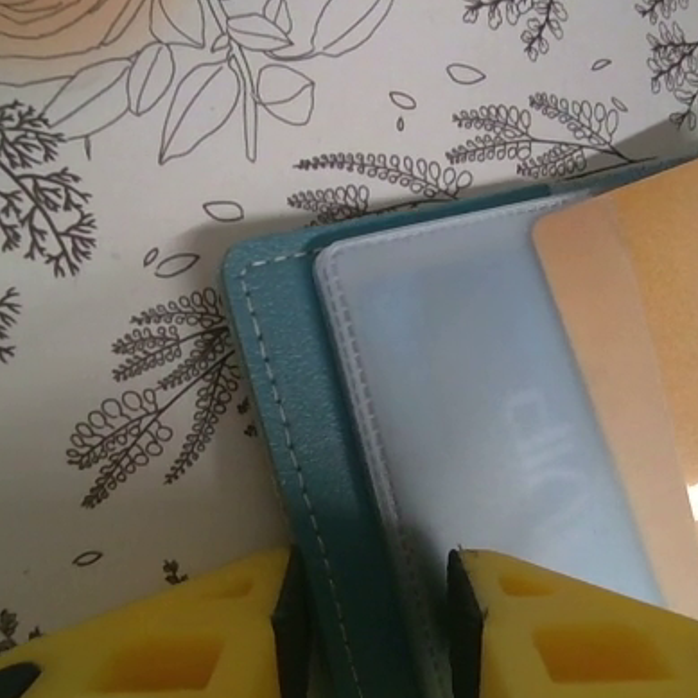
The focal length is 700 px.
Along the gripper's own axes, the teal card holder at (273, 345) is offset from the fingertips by 1 cm left, 3 cm up and 1 cm forward.
